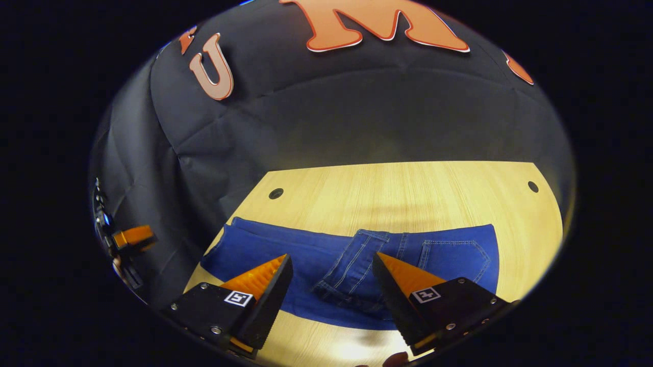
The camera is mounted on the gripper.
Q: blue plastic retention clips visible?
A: no
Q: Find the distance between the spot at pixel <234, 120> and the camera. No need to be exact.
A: 48 cm
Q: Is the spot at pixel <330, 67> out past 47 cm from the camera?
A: no
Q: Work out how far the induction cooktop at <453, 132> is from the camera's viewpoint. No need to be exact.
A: not visible
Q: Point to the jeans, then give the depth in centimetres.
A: <306, 255>, 30 cm
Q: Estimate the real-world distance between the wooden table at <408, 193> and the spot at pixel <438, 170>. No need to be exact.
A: 14 cm
